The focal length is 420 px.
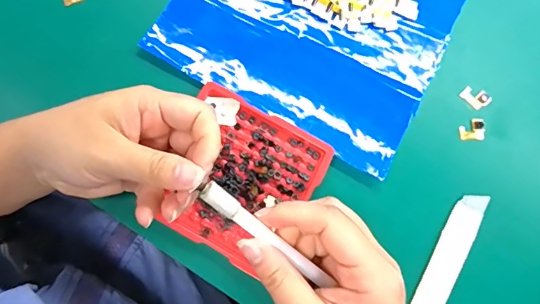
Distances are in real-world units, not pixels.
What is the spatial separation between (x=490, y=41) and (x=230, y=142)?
21.0cm

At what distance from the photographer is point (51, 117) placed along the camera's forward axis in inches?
8.72

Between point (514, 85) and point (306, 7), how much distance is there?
160 mm

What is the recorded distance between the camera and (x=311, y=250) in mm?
255

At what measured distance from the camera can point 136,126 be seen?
0.225 m

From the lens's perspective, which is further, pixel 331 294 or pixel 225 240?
pixel 225 240

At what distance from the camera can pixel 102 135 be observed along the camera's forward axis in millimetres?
210

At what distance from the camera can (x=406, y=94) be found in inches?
12.55

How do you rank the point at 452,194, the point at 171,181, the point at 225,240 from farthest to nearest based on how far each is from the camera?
the point at 452,194 > the point at 225,240 > the point at 171,181

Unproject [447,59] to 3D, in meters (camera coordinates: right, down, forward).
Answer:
(0.128, -0.069, 0.326)

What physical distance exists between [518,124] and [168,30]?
0.260 metres

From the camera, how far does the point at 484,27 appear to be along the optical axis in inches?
13.24

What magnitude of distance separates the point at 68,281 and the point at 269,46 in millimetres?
219

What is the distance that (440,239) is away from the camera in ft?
1.008

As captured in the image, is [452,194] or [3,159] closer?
[3,159]

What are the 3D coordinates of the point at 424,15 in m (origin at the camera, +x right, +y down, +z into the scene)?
(0.115, -0.104, 0.329)

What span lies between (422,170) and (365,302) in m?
0.126

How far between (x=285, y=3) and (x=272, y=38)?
3.0 cm

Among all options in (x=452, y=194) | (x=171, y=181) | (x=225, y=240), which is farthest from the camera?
(x=452, y=194)

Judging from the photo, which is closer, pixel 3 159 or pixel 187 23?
pixel 3 159

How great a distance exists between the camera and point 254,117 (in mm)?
298

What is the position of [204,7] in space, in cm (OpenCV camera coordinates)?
(-5.0, -11.0, 30.7)

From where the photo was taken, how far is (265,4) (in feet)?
1.033
